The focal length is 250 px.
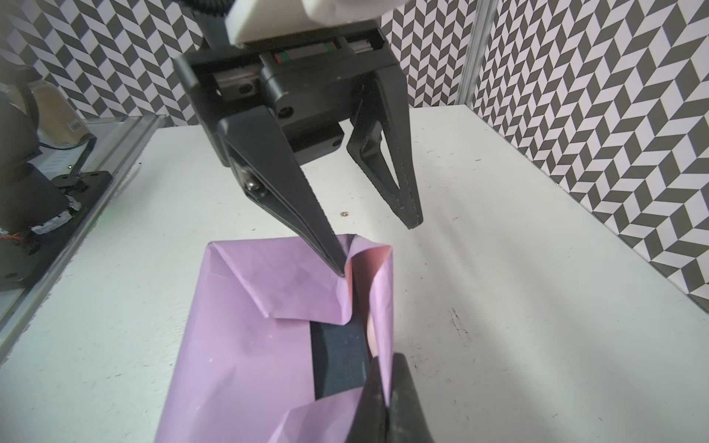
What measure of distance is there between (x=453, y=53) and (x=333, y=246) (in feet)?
2.281

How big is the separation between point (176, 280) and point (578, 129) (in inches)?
24.75

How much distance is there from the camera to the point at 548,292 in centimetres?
30.0

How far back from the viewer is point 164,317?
253 mm

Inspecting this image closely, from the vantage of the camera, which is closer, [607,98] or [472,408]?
[472,408]

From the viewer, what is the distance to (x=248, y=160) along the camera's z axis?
0.100 m

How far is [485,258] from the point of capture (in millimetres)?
331

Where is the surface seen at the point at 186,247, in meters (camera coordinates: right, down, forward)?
(-0.246, 0.020, 0.316)

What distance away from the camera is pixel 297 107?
0.114 metres

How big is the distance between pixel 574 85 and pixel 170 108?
843 millimetres

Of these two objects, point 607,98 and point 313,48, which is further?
point 607,98

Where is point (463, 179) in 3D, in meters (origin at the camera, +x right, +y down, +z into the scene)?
(0.158, -0.089, 0.457)

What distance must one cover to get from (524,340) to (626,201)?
28.6 cm

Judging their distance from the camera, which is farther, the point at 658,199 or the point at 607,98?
the point at 607,98

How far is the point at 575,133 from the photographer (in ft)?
1.402

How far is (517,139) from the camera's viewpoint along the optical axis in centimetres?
54.8

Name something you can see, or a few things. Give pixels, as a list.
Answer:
- gift box (338, 356)

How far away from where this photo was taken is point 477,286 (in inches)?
11.78
